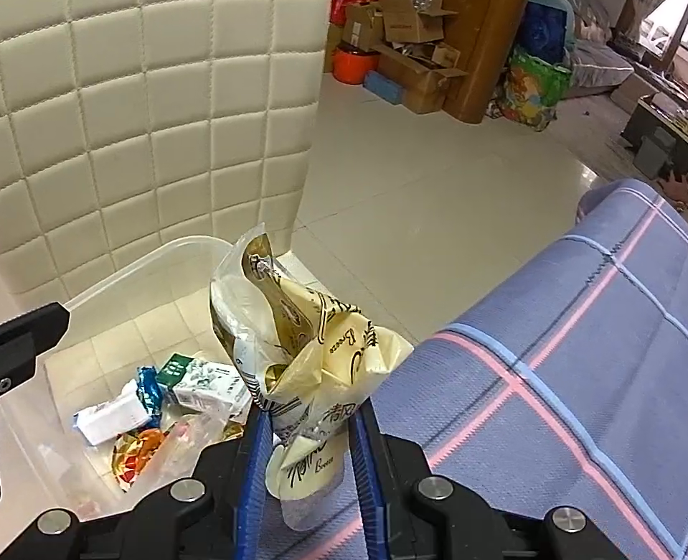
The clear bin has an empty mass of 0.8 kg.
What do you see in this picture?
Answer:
My gripper is holding a crumpled yellow wrapper near a clear bin with small packages and wrappers in it, beside a blue striped fabric surface, with boxes and bags on the floor in the background.
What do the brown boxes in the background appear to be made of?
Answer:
Cardboard
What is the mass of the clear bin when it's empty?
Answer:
0.8 kg
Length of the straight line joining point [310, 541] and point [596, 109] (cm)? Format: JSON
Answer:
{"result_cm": 386.9}
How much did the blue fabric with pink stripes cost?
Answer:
I can't tell from the photo what the fabric cost.
